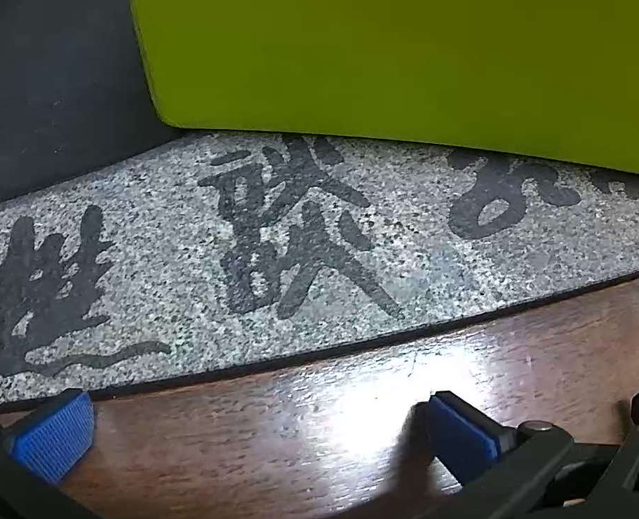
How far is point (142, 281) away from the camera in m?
0.162

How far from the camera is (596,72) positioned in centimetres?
15.1

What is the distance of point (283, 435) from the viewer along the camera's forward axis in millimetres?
148

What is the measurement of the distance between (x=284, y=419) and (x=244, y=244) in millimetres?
59

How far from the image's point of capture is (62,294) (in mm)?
157

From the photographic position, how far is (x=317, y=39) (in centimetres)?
14.8

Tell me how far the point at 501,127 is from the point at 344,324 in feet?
0.306

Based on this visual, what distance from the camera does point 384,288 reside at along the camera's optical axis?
170 millimetres

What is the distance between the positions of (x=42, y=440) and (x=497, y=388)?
0.134 metres

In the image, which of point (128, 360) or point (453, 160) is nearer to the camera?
point (128, 360)

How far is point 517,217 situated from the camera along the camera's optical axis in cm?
18.7

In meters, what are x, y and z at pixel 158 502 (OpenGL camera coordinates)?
(-0.046, -0.071, -0.135)

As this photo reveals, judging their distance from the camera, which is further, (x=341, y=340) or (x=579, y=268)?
(x=579, y=268)

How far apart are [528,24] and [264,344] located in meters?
0.128

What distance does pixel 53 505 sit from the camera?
6.3 centimetres

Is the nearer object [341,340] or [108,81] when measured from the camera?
[341,340]

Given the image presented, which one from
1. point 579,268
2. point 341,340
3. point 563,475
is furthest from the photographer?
point 579,268

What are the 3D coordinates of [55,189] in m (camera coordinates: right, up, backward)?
(-0.096, 0.027, -0.173)

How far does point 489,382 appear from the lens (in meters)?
0.161

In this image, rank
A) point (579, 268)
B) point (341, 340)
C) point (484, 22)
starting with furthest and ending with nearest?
point (579, 268) > point (341, 340) > point (484, 22)

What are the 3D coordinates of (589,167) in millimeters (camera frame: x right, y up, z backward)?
(118, 39, -202)

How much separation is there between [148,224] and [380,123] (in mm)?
89
